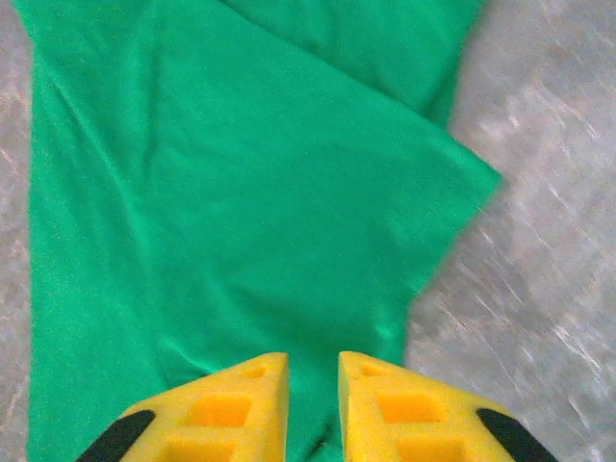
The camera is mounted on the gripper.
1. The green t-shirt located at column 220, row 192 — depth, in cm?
I'd estimate 18.4 centimeters.
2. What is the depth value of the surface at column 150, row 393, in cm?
The depth is 20.7 centimeters.
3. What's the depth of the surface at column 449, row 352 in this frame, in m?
That's 0.150 meters.
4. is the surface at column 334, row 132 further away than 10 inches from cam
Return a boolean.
false
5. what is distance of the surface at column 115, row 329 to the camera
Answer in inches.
Somewhere near 8.5 inches.
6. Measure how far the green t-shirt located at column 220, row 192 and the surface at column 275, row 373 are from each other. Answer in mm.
~123 millimeters
